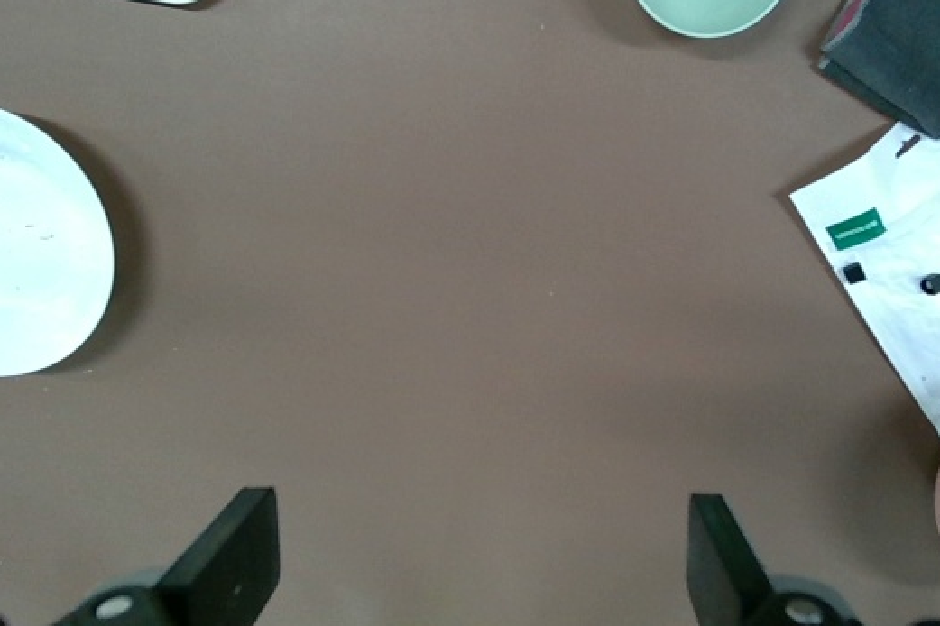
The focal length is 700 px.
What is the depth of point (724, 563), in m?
0.12
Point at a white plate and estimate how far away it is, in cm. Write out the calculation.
Pixel: (31, 226)
Edge pixels: (33, 127), (33, 370)
Apparent span = 370 - 127 = 243 px
Real span ~ 20.3 cm
Depth = focal length * real span / apparent span = 700 * 20.3 / 243 = 58.5 cm
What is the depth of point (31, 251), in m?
0.58
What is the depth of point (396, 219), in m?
0.58
